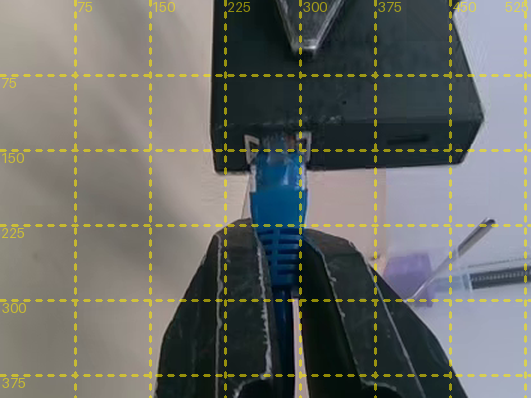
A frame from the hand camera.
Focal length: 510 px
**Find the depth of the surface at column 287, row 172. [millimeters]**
Approx. 106 millimeters

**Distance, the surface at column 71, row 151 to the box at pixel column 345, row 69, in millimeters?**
Approx. 151 millimeters

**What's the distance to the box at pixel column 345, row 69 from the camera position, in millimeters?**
Approx. 113 millimeters

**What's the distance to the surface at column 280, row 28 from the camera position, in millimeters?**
Approx. 116 millimeters

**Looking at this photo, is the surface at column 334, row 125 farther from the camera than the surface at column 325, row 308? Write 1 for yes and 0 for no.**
1

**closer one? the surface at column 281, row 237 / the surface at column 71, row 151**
The surface at column 281, row 237

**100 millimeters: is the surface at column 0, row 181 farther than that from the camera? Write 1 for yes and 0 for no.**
1

